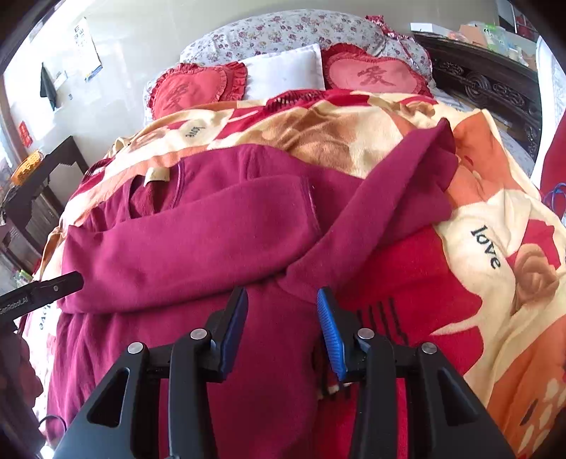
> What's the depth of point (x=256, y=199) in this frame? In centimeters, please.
Roughly 18.6 cm.
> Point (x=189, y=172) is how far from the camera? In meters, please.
Roughly 0.238 m from the viewpoint.
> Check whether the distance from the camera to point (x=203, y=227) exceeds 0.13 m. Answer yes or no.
Yes.
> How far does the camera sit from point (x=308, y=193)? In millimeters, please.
Maybe 177 mm.
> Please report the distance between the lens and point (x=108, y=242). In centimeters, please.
It's roughly 21.9 cm from the lens.
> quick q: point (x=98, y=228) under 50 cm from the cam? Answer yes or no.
Yes.
